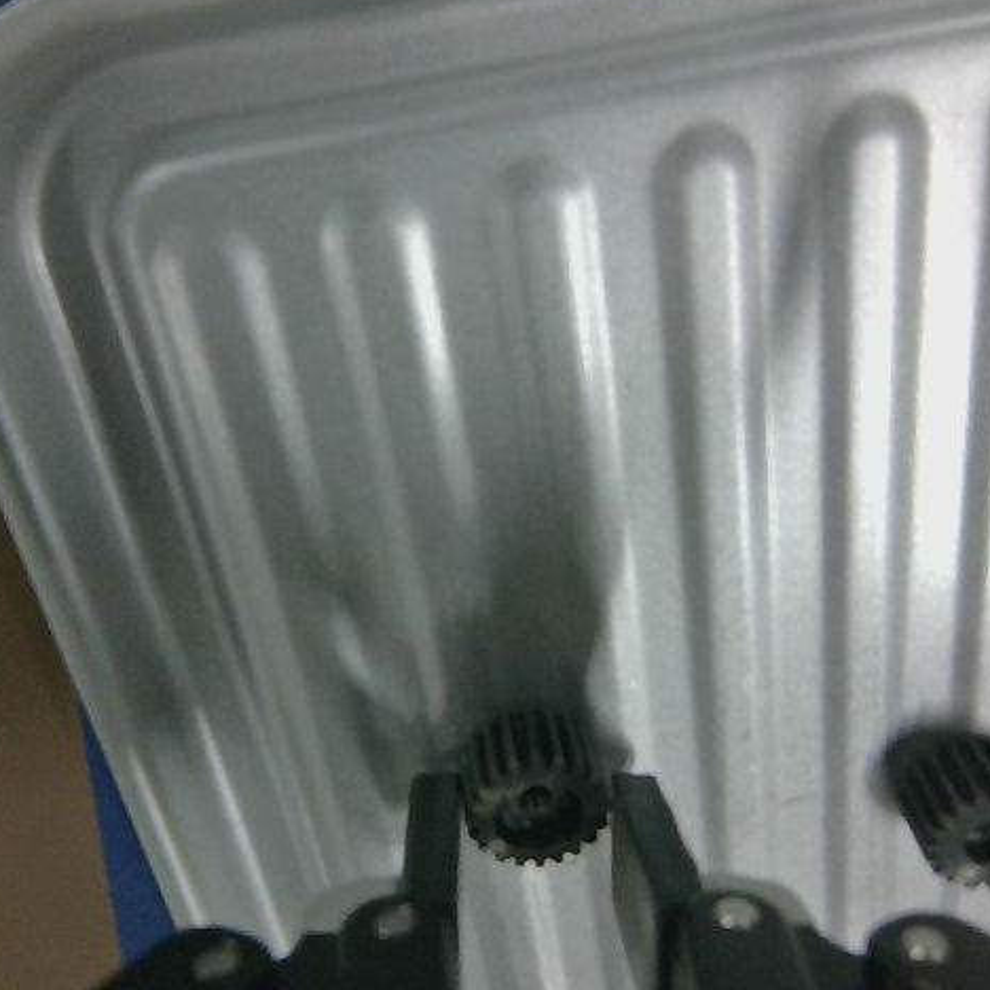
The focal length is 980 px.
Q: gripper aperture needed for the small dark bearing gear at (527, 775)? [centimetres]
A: 2.1
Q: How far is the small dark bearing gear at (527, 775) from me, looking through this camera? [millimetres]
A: 140
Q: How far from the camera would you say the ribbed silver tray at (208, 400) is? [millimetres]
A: 126
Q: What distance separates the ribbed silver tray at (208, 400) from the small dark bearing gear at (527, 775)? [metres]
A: 0.068
